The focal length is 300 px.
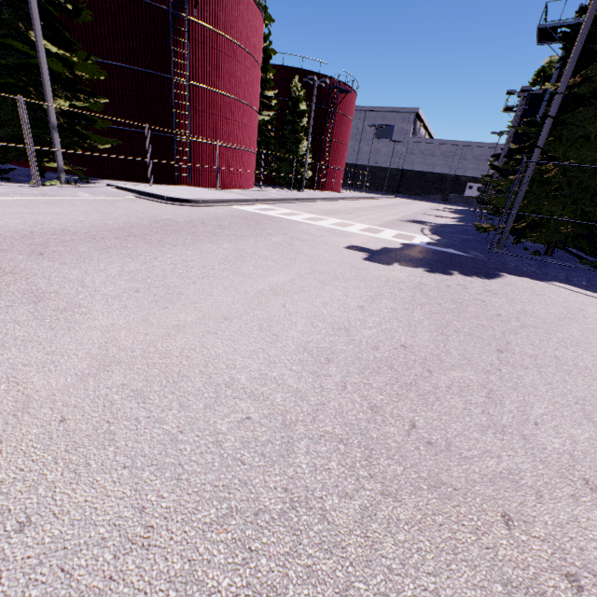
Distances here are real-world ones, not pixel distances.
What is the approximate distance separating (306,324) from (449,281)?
4.66m

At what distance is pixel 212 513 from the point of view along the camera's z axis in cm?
180

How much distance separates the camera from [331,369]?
3.29 m

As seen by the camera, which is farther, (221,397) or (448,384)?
(448,384)

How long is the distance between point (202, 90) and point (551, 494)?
23.6 meters

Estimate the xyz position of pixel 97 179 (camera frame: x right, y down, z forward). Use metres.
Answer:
(-11.84, -7.00, 17.58)

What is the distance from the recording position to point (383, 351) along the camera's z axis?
3.80m

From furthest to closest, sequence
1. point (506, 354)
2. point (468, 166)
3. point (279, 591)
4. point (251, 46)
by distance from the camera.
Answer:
1. point (468, 166)
2. point (251, 46)
3. point (506, 354)
4. point (279, 591)

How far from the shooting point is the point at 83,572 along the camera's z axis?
1480mm

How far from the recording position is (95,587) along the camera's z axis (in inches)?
56.5

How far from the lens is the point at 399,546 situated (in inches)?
69.4

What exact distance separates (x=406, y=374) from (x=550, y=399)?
1.58 m

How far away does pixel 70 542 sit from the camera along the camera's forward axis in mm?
1584

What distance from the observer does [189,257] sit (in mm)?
6355

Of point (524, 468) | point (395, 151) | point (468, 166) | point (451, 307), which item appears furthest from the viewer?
point (395, 151)

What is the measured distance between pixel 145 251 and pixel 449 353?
6058 mm

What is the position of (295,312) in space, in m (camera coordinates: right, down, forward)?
(-0.05, 0.22, 4.51)

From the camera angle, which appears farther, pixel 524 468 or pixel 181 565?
pixel 524 468

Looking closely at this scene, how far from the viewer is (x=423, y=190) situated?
64750mm

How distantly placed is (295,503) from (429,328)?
3454mm

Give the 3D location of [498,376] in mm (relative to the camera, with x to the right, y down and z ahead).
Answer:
(2404, 936, 3586)

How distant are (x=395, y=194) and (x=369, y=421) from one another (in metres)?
68.0

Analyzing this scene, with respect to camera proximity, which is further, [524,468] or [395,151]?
[395,151]
